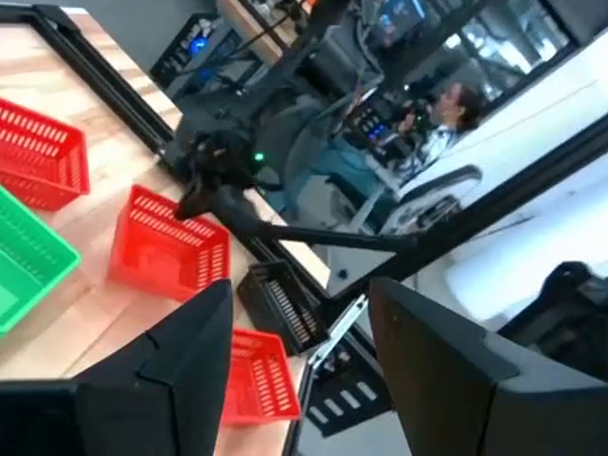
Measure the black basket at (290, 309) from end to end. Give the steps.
Physical size ≈ 16.5 cm
Opposite edges: (254, 266), (306, 351)
Apparent size = √((306 − 254)² + (351 − 266)²) = 100 px
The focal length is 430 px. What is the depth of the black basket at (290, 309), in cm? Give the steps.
Distance = focal length × physical size ÷ apparent size = 430 × 16.5 ÷ 100 = 71.0 cm
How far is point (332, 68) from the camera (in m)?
0.481
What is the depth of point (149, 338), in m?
0.073
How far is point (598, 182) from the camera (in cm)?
373.5
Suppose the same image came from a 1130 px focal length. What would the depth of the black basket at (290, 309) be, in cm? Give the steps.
Distance = focal length × physical size ÷ apparent size = 1130 × 16.5 ÷ 100 = 186.4 cm
